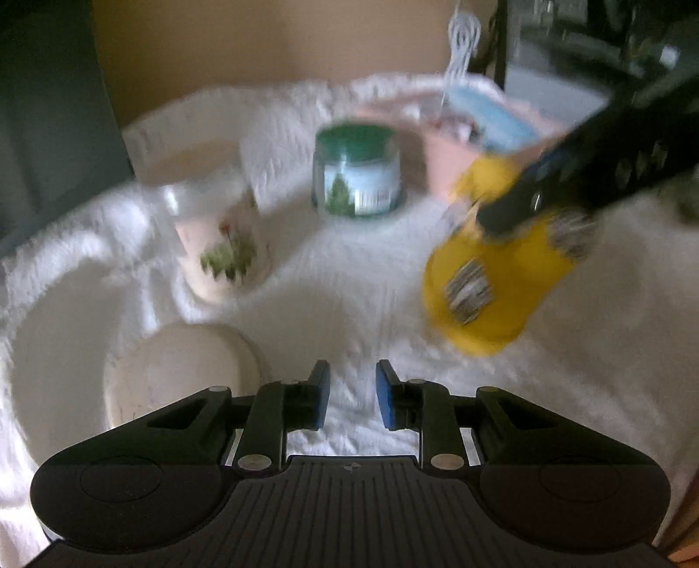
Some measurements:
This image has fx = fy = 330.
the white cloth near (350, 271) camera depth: 0.25 m
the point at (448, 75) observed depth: 0.44 m
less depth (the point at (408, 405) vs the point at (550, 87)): The point at (408, 405)
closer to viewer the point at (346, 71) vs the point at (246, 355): The point at (246, 355)
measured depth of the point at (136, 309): 0.23 m
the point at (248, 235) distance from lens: 0.22 m
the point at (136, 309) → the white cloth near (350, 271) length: 0.18 m
